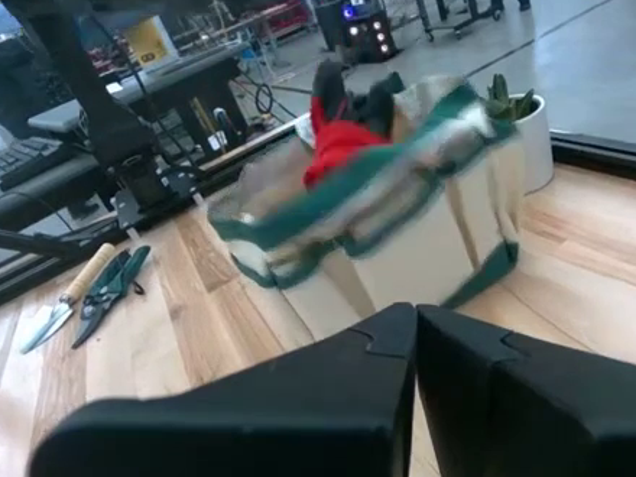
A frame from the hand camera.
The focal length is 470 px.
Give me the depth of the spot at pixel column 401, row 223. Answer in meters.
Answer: 0.276 m
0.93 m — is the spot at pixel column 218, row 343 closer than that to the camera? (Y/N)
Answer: Y
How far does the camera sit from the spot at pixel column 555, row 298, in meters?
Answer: 0.310 m
